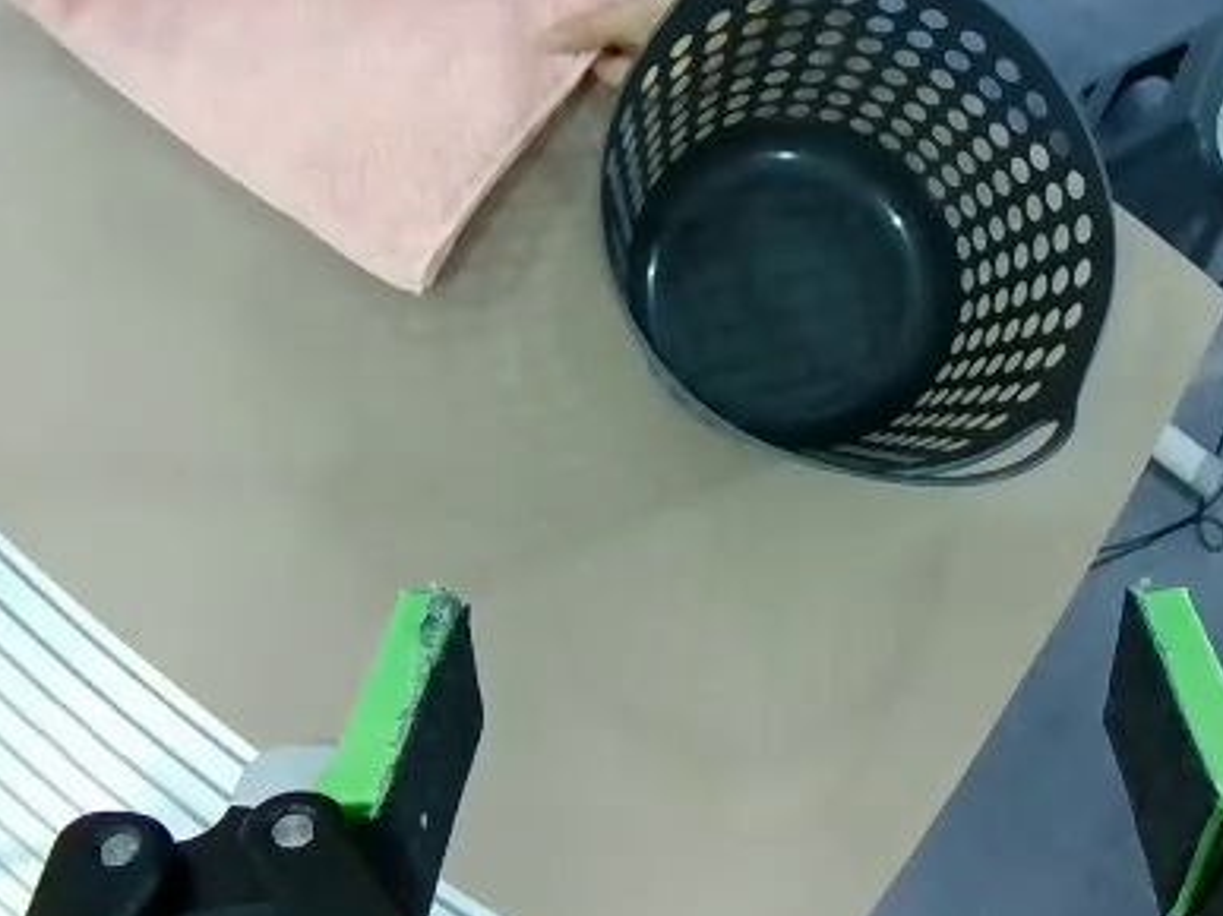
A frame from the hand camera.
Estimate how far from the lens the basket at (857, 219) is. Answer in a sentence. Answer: The camera is separated from the basket at (857, 219) by 71.0 centimeters.
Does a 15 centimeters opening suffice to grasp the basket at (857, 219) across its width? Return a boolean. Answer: False
